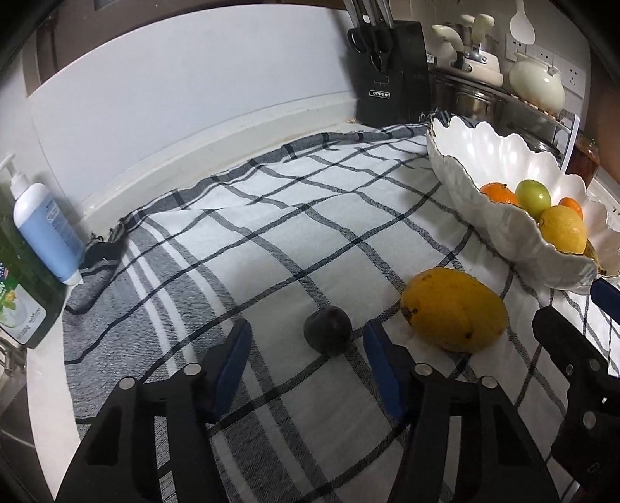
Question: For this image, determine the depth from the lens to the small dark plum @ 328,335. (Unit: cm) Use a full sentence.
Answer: The distance from the camera to the small dark plum @ 328,335 comes out to 11.8 centimeters.

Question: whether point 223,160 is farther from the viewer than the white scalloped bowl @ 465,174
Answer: Yes

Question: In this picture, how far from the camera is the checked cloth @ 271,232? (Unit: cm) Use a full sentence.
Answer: The checked cloth @ 271,232 lies at roughly 20.5 centimeters from the camera.

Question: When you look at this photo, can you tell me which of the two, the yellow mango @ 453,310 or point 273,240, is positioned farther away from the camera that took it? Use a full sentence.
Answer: Of the pair the yellow mango @ 453,310 and point 273,240, the one farther out is point 273,240.

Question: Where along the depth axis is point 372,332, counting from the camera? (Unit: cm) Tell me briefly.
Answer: The depth of point 372,332 is 10.4 centimeters.

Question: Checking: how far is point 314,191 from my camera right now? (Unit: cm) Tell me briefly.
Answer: From the lens, point 314,191 is about 24.2 centimeters away.

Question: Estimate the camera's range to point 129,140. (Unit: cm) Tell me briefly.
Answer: The depth of point 129,140 is 21.2 centimeters.

